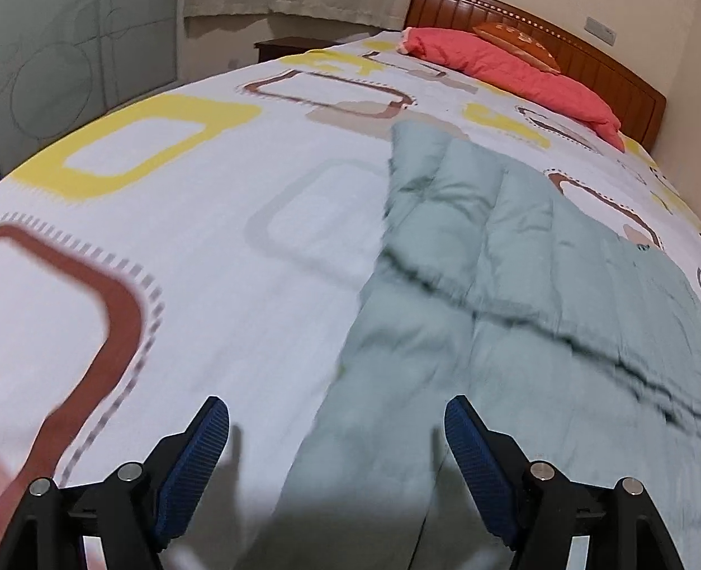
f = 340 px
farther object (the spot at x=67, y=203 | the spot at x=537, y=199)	the spot at x=537, y=199
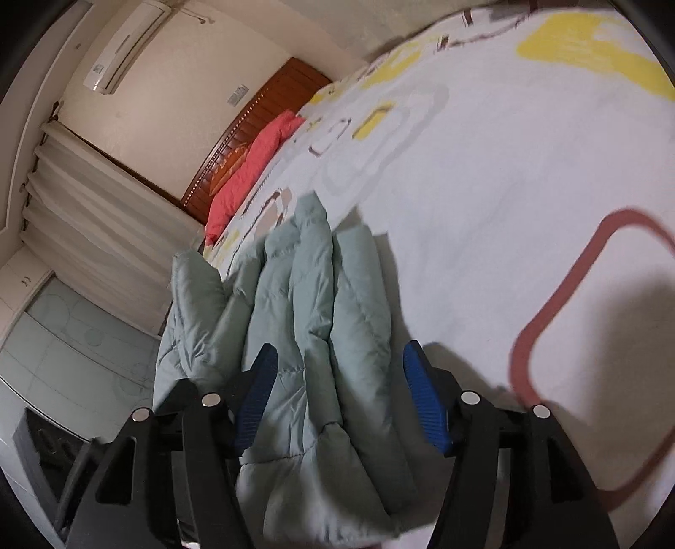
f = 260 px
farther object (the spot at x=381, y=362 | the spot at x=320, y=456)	the spot at x=381, y=362
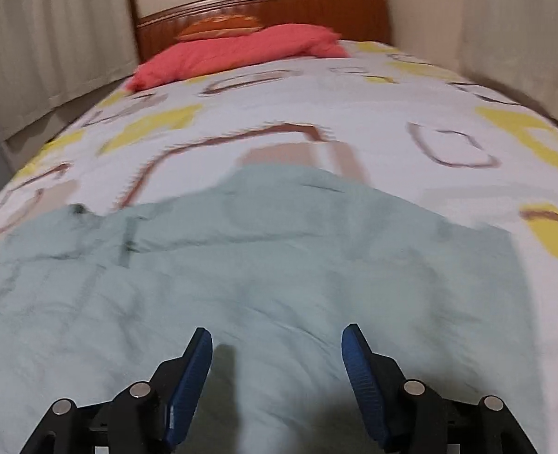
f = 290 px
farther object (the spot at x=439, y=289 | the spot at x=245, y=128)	the spot at x=245, y=128
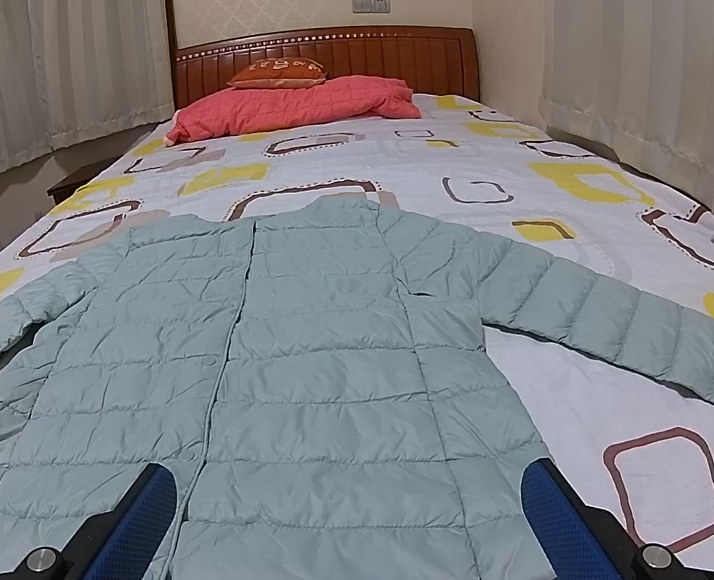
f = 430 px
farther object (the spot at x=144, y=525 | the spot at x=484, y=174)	the spot at x=484, y=174
